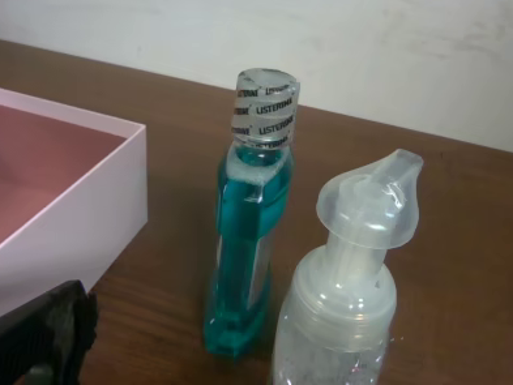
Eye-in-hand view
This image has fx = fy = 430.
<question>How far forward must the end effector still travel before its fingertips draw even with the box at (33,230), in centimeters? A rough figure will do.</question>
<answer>10 centimeters</answer>
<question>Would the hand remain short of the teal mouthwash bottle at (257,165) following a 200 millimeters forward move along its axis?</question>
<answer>no</answer>
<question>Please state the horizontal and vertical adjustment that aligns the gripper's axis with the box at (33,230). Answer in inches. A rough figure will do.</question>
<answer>left by 5 inches, then down by 2 inches</answer>
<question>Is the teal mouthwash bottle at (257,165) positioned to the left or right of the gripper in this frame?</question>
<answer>left</answer>
